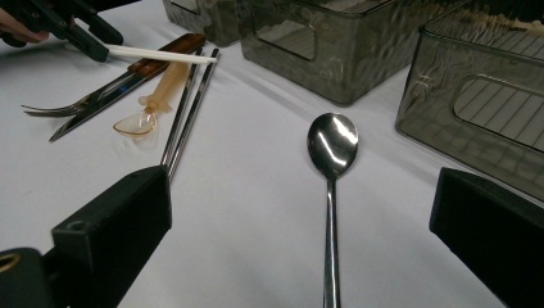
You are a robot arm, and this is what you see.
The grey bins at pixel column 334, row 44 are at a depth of 21 cm.
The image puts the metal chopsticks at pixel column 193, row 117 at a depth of 25 cm.
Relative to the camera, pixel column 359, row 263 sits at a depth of 15 cm.
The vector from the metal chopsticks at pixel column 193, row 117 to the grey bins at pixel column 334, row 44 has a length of 13 cm.
